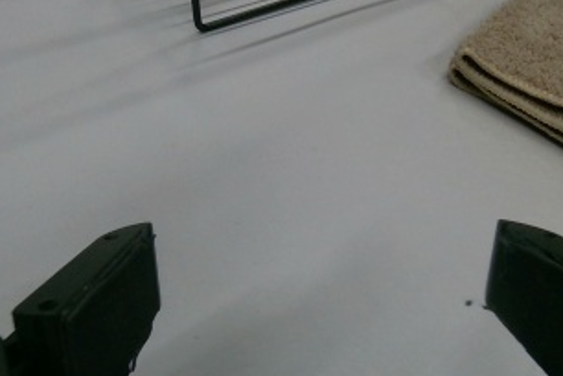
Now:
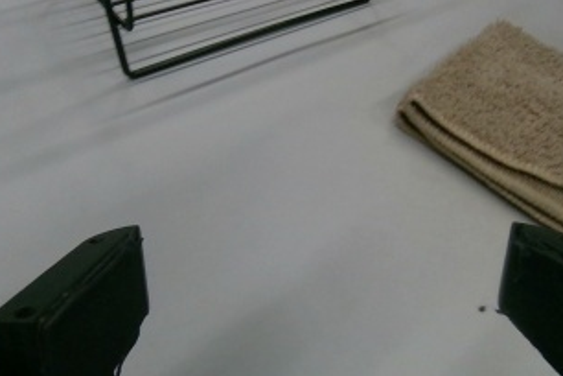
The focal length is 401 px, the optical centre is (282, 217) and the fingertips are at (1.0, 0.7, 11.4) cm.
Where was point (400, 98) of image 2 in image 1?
[452, 54]
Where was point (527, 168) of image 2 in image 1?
out of view
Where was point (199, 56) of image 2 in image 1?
[268, 11]
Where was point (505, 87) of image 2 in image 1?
[552, 39]
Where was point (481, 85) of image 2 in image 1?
[528, 38]
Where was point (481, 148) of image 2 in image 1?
[538, 95]
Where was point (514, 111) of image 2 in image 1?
out of view
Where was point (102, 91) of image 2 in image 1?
[175, 42]
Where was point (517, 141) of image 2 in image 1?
out of view
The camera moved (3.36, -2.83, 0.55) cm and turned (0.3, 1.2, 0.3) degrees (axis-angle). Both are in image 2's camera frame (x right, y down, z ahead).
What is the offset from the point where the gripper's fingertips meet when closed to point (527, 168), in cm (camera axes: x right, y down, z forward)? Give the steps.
Match in image 1: out of view, so can't triangulate
Estimated depth ≈ 19.6 cm
Right of the camera = (x − centre x) × depth ÷ focal length = (527 − 282) × 19.6 ÷ 401 = 12.0 cm
Down from the camera = (y − centre y) × depth ÷ focal length = (168 − 217) × 19.6 ÷ 401 = -2.4 cm
From the fingertips = (right, down, depth) − fingertips = (12.0, -2.4, 19.6) − (1.0, 0.7, 11.4) = (11.0, -3.1, 8.2) cm
Between the fingers? no
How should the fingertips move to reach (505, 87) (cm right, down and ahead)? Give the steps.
Match in image 1: (552, 39)
Lens distortion: small
Corrected for the turn = (552, 39) rotated by (-0.3, -1.2, -0.3) degrees = (538, 43)
Shift in y = 43 − 87 = -44 px
Pixels from centre = 43 − 217 = -174 px
Depth = (focal length × move down − pixels from centre × move ahead) ÷ shift = (401 × (-2.83) − (-174) × 0.55) ÷ (-44) = (-1134.83 − (-95.7)) ÷ (-44) = -1039.13 ÷ (-44) = 23.6 cm
Right of the camera = (x − centre x) × depth ÷ focal length = (505 − 282) × 23.6 ÷ 401 = 13.1 cm
Down from the camera = (y − centre y) × depth ÷ focal length = (87 − 217) × 23.6 ÷ 401 = -7.7 cm
From the fingertips = (right, down, depth) − fingertips = (13.1, -7.7, 23.6) − (1.0, 0.7, 11.4) = (12.1, -8.4, 12.2) cm
Between the fingers? no
